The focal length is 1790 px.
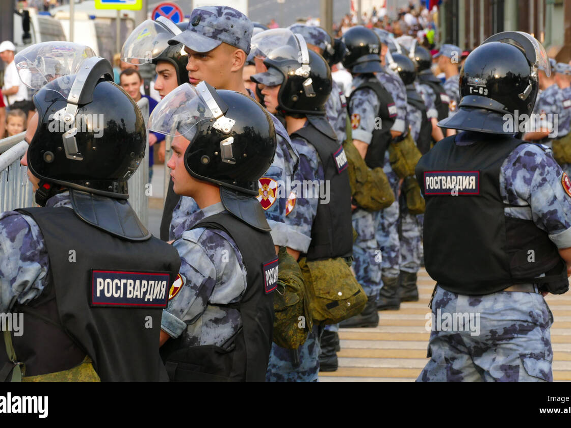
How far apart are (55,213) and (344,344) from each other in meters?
9.92

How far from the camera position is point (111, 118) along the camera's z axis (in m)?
5.57

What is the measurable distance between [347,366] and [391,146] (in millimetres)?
3699

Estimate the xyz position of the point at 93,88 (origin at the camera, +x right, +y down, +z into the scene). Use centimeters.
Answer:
(-60, -39, 558)

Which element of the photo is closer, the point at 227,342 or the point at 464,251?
the point at 227,342

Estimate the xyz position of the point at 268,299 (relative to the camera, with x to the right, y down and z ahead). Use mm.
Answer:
(-61, 316, 6606)

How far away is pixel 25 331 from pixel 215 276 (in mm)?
1163

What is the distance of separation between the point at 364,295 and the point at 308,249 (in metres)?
0.43

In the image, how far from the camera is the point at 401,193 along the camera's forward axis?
18.2 m

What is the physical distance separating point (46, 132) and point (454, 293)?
10.3 ft

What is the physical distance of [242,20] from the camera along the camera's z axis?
9135 millimetres

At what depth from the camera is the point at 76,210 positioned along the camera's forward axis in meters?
5.32

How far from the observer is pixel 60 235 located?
16.7ft

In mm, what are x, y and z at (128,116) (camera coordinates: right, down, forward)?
(-498, -310, 5681)

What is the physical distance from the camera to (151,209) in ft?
86.8

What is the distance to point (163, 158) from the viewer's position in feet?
63.2

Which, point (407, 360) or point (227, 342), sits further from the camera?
point (407, 360)

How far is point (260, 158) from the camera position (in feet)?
22.1

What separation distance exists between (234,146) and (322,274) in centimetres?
391

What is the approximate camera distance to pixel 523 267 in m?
7.79
